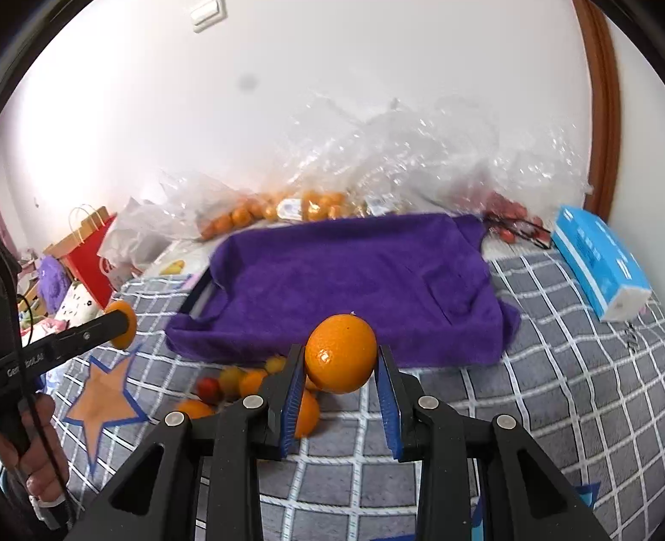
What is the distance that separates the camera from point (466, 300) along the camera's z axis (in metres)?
0.231

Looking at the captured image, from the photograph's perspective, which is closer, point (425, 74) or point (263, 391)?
point (263, 391)

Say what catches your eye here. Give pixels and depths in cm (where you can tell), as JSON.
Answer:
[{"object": "wall light switch", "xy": [208, 11]}, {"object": "purple towel", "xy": [348, 285], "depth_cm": 29.4}, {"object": "tissue pack", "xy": [599, 263]}, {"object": "red shopping bag", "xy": [91, 255]}, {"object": "grey checked quilt", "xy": [549, 379], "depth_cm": 14.4}]

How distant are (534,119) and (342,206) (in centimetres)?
42.5

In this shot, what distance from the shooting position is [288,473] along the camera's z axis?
143 mm

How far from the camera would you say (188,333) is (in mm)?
228

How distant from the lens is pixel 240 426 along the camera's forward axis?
63mm

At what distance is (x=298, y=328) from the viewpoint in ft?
0.839

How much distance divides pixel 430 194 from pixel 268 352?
30.4cm

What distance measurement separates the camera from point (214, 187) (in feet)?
1.436

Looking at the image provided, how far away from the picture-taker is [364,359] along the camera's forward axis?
10.0cm

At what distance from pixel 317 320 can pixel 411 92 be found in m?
0.418

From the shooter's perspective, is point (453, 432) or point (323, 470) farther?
point (323, 470)

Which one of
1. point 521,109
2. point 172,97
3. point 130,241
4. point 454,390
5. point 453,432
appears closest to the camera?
point 453,432

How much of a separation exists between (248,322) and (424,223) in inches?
10.06

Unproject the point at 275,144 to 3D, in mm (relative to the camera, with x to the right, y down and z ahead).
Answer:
(-118, -258, 487)

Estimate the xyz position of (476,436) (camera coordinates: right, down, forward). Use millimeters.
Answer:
(42, 48, 57)

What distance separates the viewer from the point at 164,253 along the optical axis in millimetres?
498
